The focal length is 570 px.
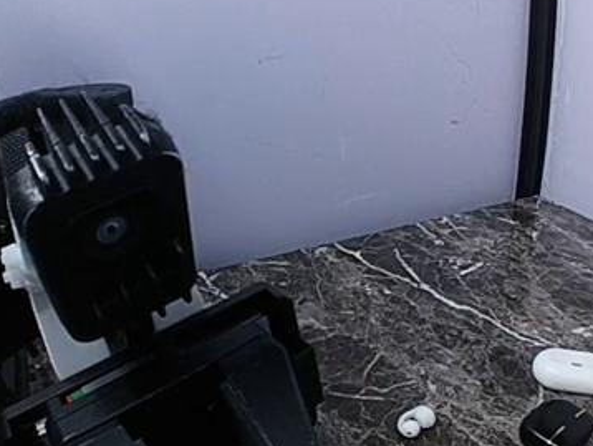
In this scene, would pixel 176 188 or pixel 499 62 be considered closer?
pixel 176 188

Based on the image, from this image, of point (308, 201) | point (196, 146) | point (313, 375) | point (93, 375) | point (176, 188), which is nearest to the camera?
point (176, 188)

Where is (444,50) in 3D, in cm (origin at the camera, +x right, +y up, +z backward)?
(19.4, 22.8, -70.9)

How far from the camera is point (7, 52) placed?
19.47 inches

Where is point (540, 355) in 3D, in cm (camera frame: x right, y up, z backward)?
(19.2, -10.4, -41.0)

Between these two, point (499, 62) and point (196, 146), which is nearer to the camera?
point (196, 146)

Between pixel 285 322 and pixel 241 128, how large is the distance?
468 mm

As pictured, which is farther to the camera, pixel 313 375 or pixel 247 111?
pixel 247 111

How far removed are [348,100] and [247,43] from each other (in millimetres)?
147

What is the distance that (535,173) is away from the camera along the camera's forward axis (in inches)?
32.43

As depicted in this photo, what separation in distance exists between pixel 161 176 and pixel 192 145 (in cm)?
50.8

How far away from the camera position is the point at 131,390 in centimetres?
14.8

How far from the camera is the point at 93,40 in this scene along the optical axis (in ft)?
1.732

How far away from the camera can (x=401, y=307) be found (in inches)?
20.70

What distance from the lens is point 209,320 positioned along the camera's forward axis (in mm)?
176

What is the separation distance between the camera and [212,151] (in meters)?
0.622

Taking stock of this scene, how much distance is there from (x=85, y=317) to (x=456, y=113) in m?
0.703

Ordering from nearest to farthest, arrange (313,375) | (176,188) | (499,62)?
(176,188)
(313,375)
(499,62)

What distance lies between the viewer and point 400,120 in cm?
71.6

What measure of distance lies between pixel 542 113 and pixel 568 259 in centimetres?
28.1

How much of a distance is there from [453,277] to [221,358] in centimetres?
46.2

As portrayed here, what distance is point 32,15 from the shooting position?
1.621 ft

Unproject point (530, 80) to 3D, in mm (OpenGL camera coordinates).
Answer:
(347, 214, -778)
